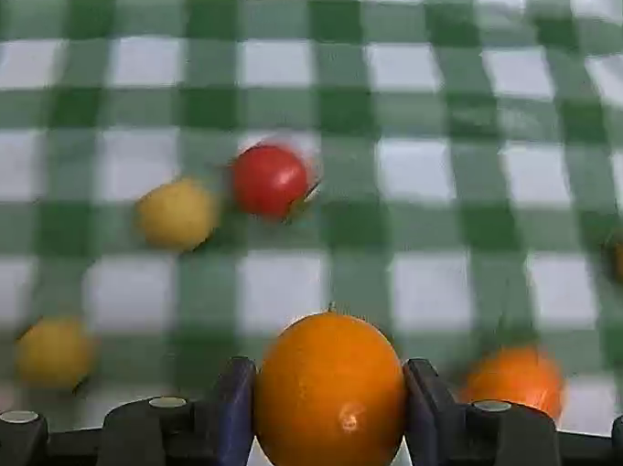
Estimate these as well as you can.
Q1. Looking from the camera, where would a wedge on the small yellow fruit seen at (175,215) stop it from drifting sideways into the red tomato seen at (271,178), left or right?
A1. Right

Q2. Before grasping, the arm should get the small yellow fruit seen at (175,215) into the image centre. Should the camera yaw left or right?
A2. Left

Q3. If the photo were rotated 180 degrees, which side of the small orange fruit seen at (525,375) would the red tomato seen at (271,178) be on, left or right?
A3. Right

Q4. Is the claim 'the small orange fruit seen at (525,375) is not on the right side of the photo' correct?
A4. No

